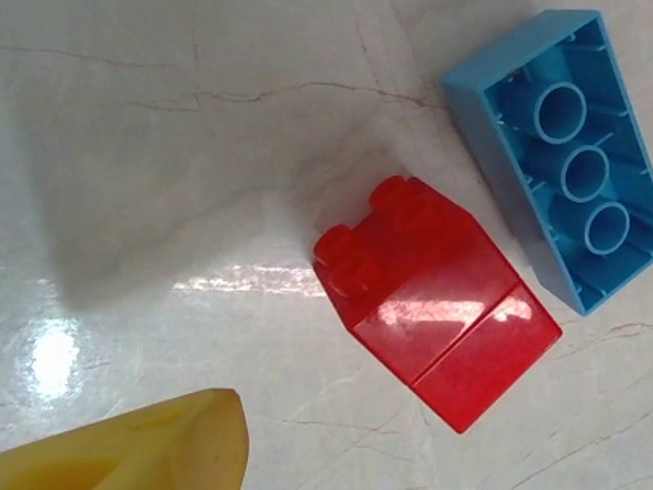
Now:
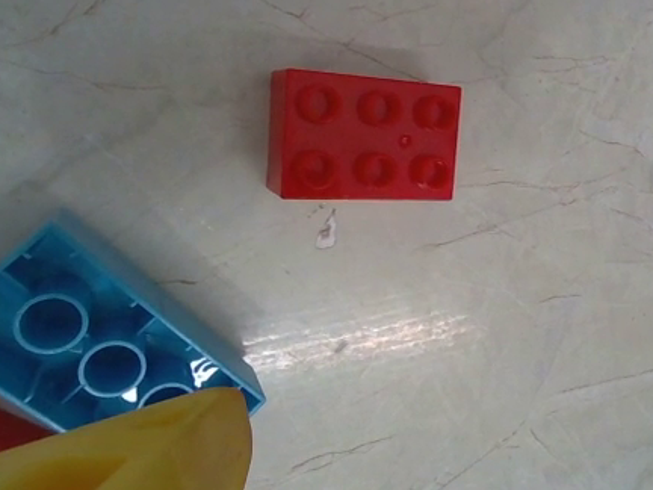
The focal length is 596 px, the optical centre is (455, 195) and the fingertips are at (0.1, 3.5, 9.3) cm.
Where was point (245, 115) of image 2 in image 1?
out of view
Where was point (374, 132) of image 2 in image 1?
out of view
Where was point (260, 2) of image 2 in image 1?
out of view
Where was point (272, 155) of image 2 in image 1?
out of view
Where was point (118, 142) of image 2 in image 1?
out of view
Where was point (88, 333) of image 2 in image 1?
[579, 133]
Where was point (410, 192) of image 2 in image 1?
out of view
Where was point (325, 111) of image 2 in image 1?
out of view
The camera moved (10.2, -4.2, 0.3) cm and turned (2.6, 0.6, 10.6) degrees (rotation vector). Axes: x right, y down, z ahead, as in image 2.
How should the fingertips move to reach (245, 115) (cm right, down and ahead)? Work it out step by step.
Same point in image 1: out of view, so can't triangulate
Depth by eye ≈ 15.6 cm
Right of the camera = (x - centre x) · depth / focal length = (245 - 455) · 15.6 / 596 = -5.5 cm
Down from the camera = (y - centre y) · depth / focal length = (115 - 195) · 15.6 / 596 = -2.1 cm
Offset = (right, down, depth) - fingertips = (-5.5, -2.1, 15.6) - (0.1, 3.5, 9.3) = (-5.6, -5.6, 6.3) cm
Between the fingers? no
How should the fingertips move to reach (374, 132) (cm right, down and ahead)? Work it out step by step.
Same point in image 1: out of view, so can't triangulate
Depth by eye ≈ 15.3 cm
Right of the camera = (x - centre x) · depth / focal length = (374 - 455) · 15.3 / 596 = -2.1 cm
Down from the camera = (y - centre y) · depth / focal length = (132 - 195) · 15.3 / 596 = -1.6 cm
Offset = (right, down, depth) - fingertips = (-2.1, -1.6, 15.3) - (0.1, 3.5, 9.3) = (-2.2, -5.1, 6.0) cm
Between the fingers? no
